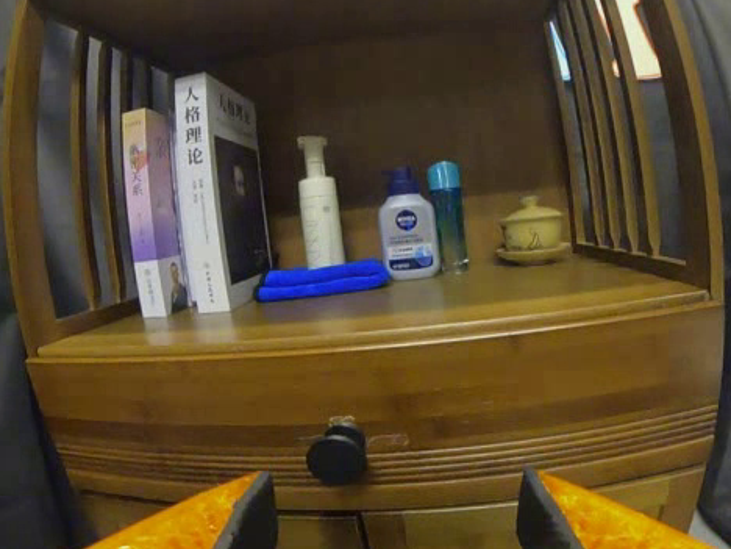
farther item, the point at (406, 540) vs the point at (431, 208): The point at (431, 208)
farther item, the point at (430, 83) vs the point at (399, 543): The point at (430, 83)
farther item, the point at (628, 349) vs the point at (22, 435): The point at (22, 435)
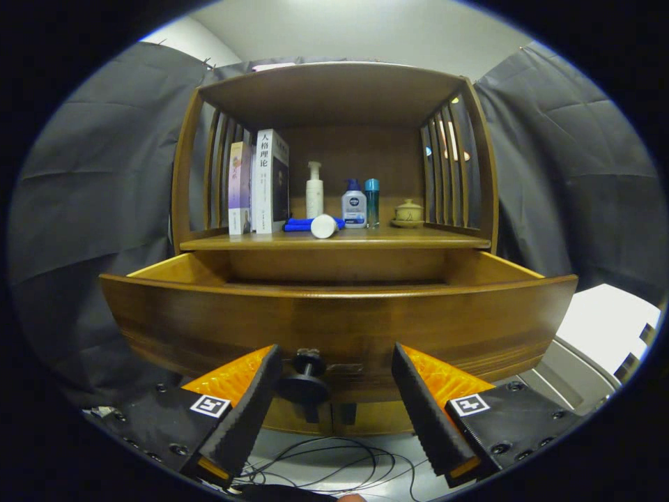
farther item, the point at (520, 345) vs the point at (310, 186): The point at (310, 186)
farther item, the point at (187, 226) vs the point at (293, 148): The point at (293, 148)
